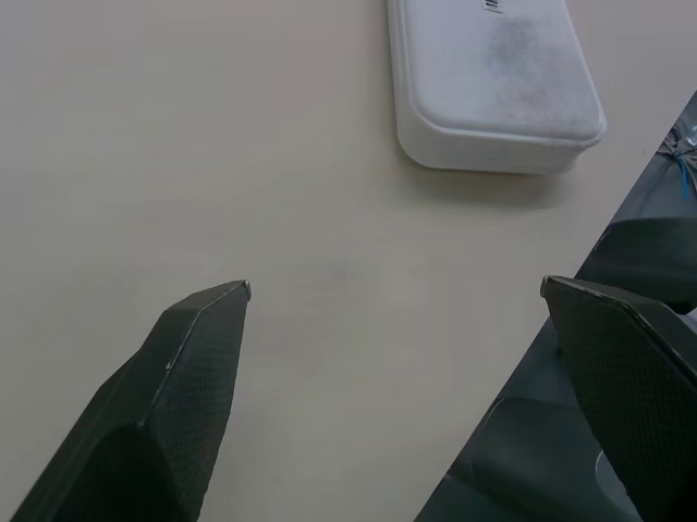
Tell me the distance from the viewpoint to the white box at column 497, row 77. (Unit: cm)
17.5 cm

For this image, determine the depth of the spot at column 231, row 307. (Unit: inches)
3.5 in

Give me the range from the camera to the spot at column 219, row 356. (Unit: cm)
8.0 cm

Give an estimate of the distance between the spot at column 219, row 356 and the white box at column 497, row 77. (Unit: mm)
158 mm

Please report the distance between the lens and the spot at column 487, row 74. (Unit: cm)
17.4 cm

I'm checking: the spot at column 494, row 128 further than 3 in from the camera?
yes

